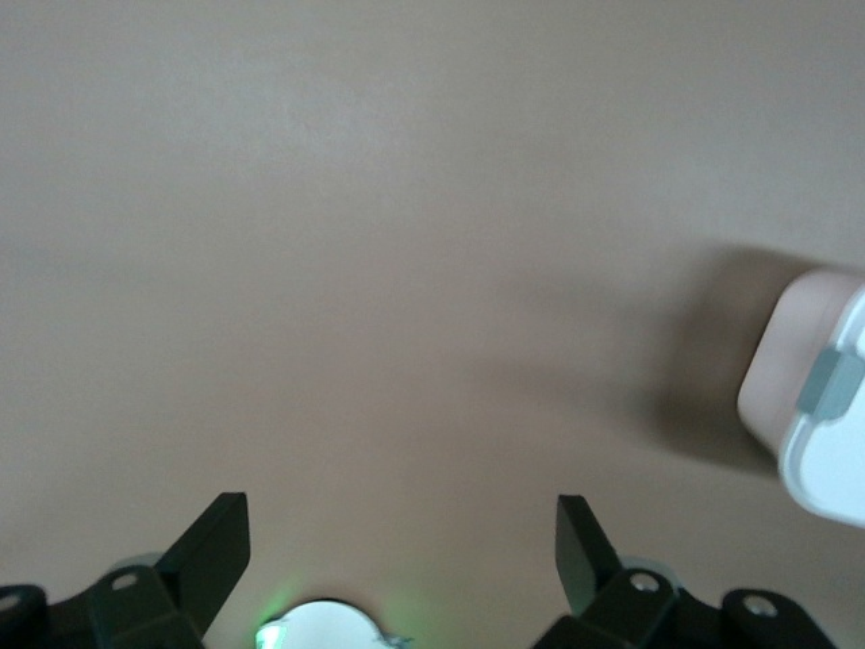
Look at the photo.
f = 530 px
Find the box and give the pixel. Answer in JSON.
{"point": [825, 404]}

